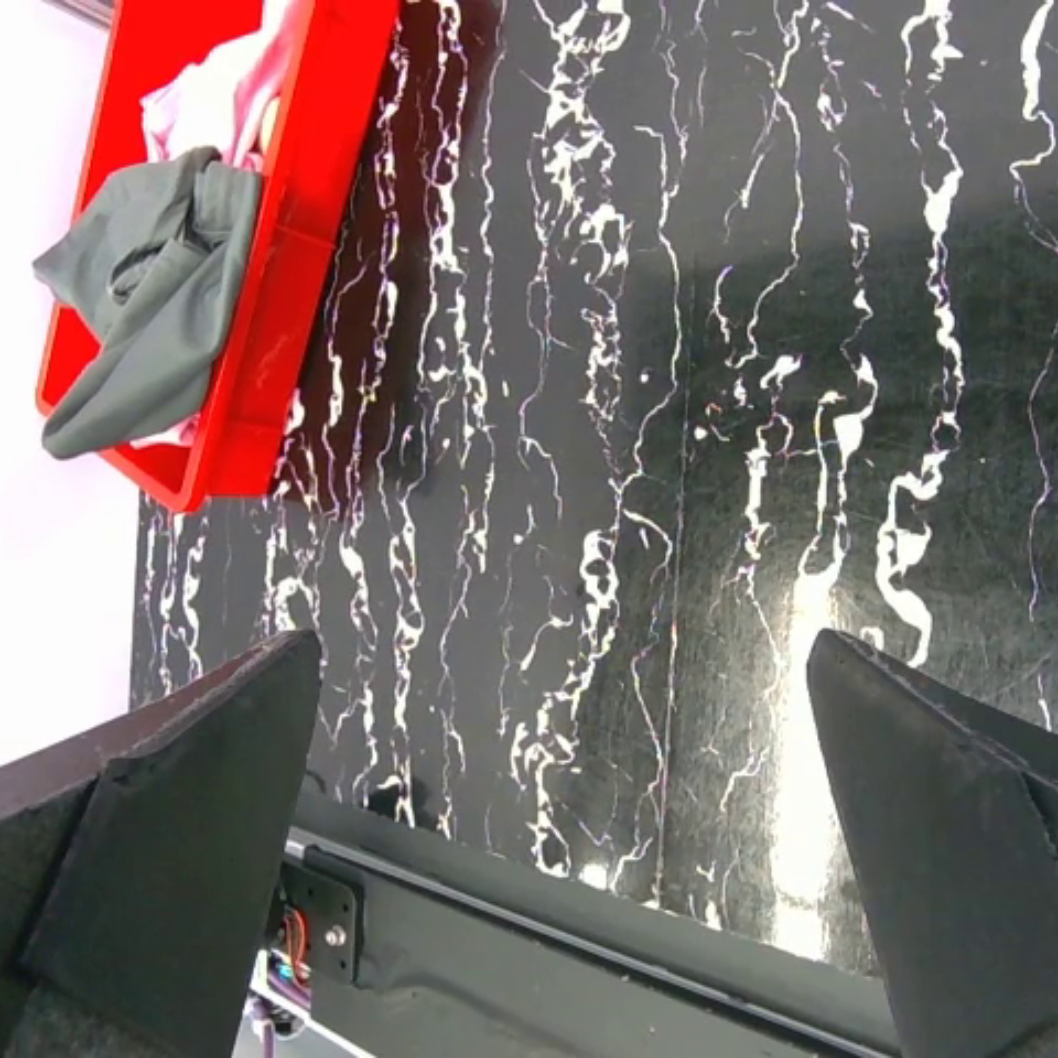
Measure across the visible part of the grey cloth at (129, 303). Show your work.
Real span: about 21.1 cm
Edges: (93, 450), (165, 161)
Span in the image = sqrt((165 - 93)^2 + (450 - 161)^2) = 298 px
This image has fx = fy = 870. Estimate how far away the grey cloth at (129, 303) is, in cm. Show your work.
Distance from the camera = focal length * real span / span in the image = 870 * 21.1 / 298 = 61.6 cm
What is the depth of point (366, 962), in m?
0.594
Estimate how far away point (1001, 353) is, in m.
0.371
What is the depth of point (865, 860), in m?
0.124
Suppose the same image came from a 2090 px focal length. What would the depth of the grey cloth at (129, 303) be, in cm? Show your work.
Distance from the camera = focal length * real span / span in the image = 2090 * 21.1 / 298 = 148.0 cm
